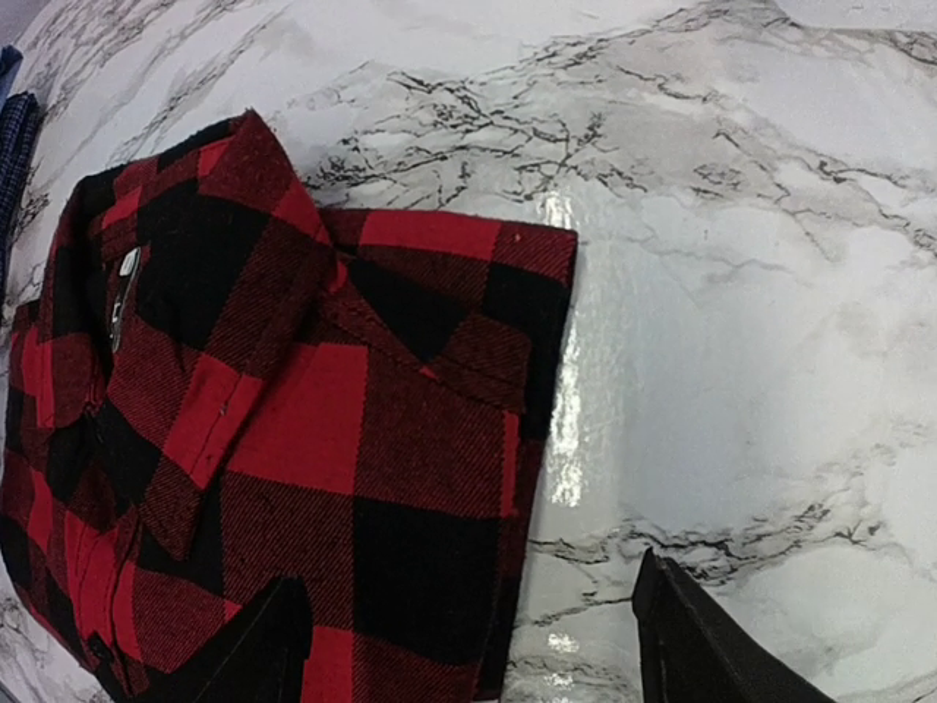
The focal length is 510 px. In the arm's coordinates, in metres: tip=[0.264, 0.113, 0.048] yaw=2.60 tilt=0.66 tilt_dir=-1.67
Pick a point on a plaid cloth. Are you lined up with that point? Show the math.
Plaid cloth: pixel (316, 409)
Spot straight below the gripper: (479, 585)
Error right in the picture ~ -0.042 m
Error up in the picture ~ 0.040 m
Picture right, in the arm's axes = (cos(yaw), sin(yaw)) = (cos(2.60), sin(2.60)) = (-0.857, 0.516)
Picture up, in the arm's axes = (-sin(yaw), cos(yaw)) = (-0.516, -0.857)
Move = error right * picture right + error up * picture up = -0.042 * (-0.857, 0.516) + 0.040 * (-0.516, -0.857) = (0.015, -0.056) m
Goal = tip + move = (0.264, 0.113) + (0.015, -0.056) = (0.279, 0.057) m
Length of the move = sqrt(0.015**2 + (-0.056)**2) = 0.058 m
Lined up (within 0.02 m)? 0.058 >= 0.02, so no
